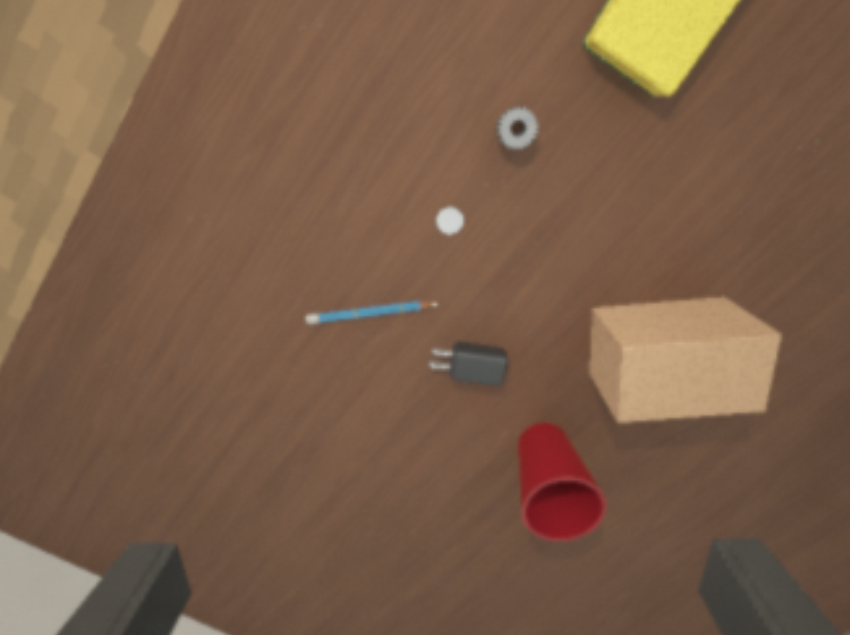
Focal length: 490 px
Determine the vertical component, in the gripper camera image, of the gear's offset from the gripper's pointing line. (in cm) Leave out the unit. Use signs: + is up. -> 8.1
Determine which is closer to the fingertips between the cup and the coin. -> coin
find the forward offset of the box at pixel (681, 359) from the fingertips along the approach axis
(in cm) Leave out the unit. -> 23.6
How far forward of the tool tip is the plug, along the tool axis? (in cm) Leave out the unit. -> 28.5
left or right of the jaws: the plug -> right
